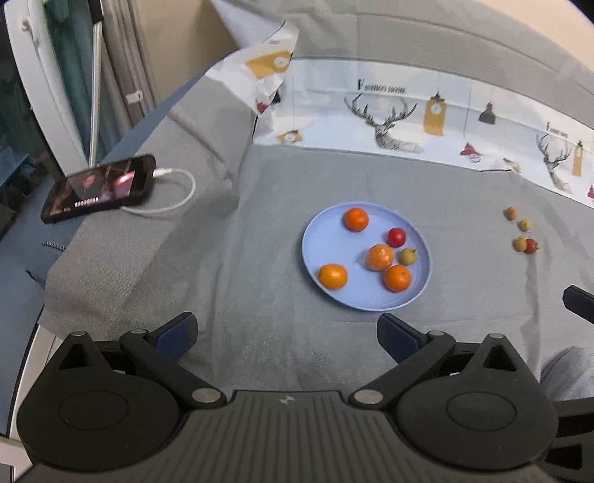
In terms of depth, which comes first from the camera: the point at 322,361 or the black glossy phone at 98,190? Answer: The black glossy phone at 98,190 is closer to the camera.
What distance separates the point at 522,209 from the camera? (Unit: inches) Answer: Looks like 18.2 in.
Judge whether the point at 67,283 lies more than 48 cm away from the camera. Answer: No
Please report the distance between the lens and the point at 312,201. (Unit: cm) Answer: It's 48.1 cm away.
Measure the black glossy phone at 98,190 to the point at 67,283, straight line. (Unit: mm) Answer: Around 115 mm, point to point.
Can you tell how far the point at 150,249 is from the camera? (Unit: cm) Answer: Depth: 25.0 cm.
